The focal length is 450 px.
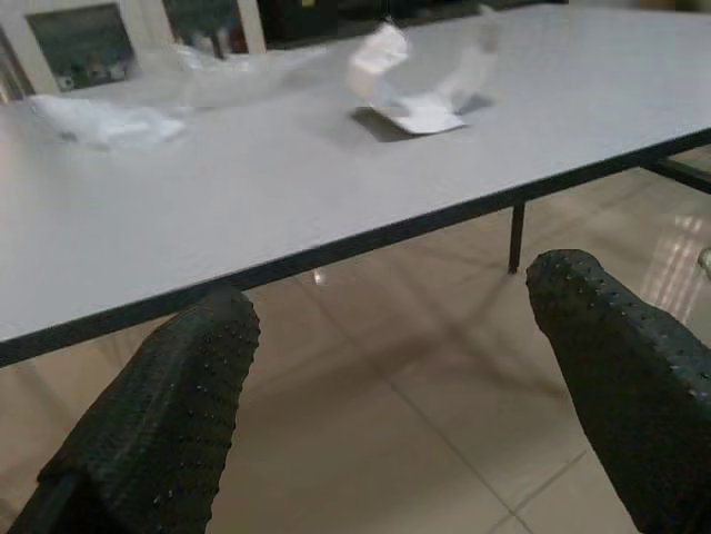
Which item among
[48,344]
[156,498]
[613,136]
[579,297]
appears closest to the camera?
[156,498]

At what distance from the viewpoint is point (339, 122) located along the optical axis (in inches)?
18.05

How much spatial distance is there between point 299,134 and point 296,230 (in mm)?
186

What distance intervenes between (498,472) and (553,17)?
0.863 meters

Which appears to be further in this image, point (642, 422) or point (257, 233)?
point (257, 233)

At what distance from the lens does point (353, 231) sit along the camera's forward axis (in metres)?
0.285

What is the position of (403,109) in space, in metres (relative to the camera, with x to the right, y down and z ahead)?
(0.042, -0.149, 0.432)

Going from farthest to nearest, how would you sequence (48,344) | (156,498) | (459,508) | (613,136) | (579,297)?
1. (459,508)
2. (613,136)
3. (48,344)
4. (579,297)
5. (156,498)

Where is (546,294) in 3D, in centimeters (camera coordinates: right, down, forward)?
(4.0, 0.6, 9.6)

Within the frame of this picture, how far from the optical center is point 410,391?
1.013 m

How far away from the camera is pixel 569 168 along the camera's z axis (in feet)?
1.087

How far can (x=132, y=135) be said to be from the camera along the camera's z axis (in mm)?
473

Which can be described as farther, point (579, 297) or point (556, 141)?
point (556, 141)

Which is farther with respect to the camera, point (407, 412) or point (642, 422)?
point (407, 412)

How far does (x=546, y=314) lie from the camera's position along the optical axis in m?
0.095

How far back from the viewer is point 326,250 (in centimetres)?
27.7

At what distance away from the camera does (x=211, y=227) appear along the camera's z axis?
0.309 m

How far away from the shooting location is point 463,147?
0.382 meters

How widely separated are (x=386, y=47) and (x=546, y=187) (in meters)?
0.195

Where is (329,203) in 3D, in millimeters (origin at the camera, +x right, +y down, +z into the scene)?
(-21, -44, 321)

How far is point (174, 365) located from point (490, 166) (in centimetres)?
32.1

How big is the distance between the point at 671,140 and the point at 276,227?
1.055ft

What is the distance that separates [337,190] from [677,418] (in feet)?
0.963
